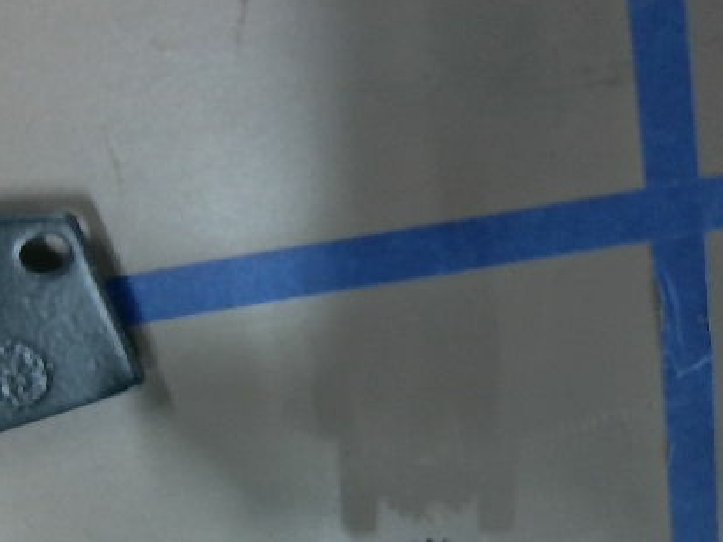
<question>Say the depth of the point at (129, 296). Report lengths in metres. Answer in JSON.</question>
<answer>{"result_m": 0.154}</answer>
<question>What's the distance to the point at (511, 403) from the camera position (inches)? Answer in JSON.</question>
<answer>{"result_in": 6.3}</answer>
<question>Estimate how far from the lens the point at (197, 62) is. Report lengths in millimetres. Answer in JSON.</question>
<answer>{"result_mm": 144}</answer>
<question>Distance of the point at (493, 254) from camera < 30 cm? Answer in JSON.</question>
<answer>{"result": true}</answer>
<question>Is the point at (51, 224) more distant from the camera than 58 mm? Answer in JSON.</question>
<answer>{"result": true}</answer>
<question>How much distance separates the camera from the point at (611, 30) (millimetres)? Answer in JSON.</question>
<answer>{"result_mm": 144}</answer>
